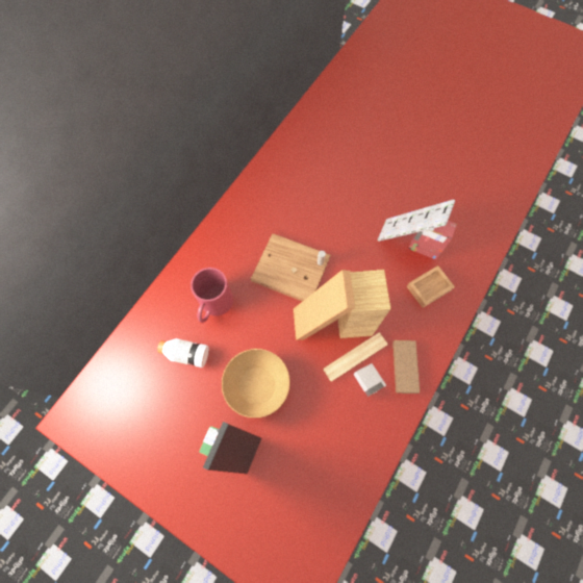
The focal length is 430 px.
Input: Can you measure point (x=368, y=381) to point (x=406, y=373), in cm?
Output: 9
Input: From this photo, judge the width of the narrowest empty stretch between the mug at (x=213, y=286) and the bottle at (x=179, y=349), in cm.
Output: 5
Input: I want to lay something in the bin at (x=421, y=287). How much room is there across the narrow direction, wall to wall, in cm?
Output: 5
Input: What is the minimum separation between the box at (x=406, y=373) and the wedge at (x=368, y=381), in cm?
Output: 2
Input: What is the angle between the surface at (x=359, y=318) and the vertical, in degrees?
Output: 0
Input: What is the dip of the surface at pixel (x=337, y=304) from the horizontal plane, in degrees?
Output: 67
